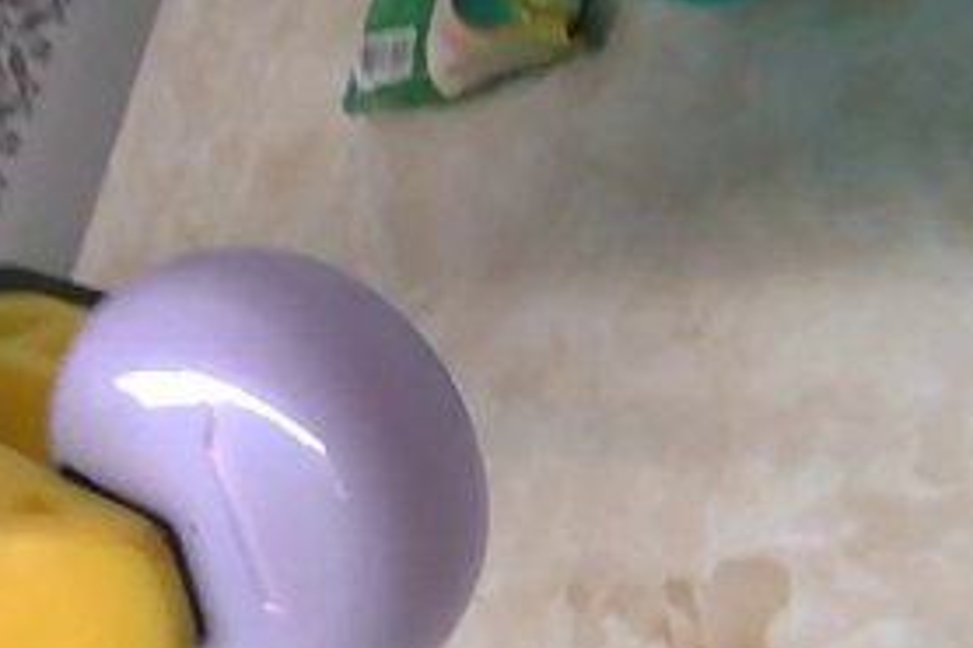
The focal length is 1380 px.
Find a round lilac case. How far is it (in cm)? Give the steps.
Position in the image: (243, 397)
Opposite edges: (176, 534), (449, 383)
Size in the image = sqrt((449 - 176)^2 + (534 - 383)^2) = 312 px
True size: about 3.0 cm
Depth = focal length * true size / size in the image = 1380 * 3.0 / 312 = 13.3 cm
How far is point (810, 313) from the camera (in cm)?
34.1
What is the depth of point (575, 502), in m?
0.382
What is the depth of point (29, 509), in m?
0.132
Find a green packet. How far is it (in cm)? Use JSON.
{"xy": [460, 29], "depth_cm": 47.3}
